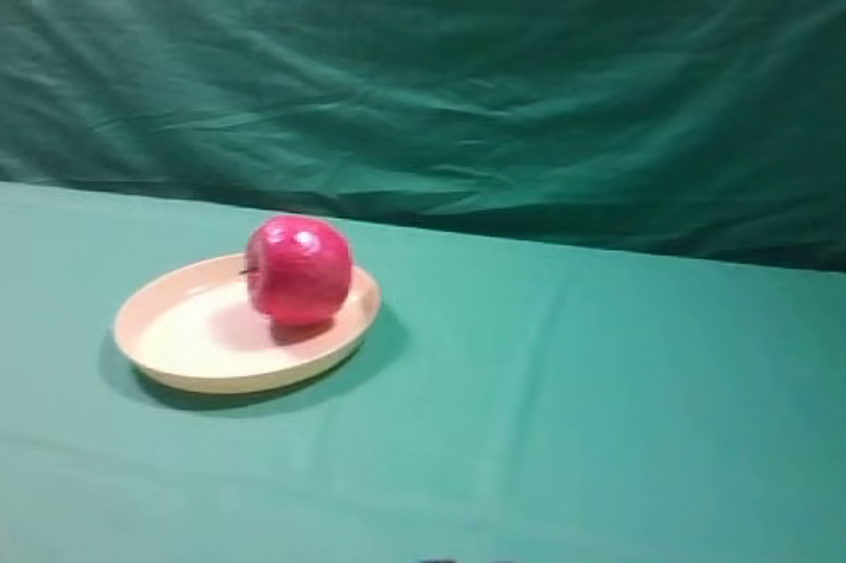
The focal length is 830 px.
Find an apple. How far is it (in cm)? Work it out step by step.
Position in the image: (300, 271)
Edge pixels: (298, 215), (298, 325)
Apparent size = 325 − 215 = 110 px
Real size ≈ 7.6 cm
Depth = focal length × real size / apparent size = 830 × 7.6 / 110 = 57.3 cm
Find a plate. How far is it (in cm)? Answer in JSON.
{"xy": [194, 342], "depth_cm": 60.0}
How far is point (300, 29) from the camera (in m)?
0.727
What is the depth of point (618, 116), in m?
0.683
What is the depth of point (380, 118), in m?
0.746
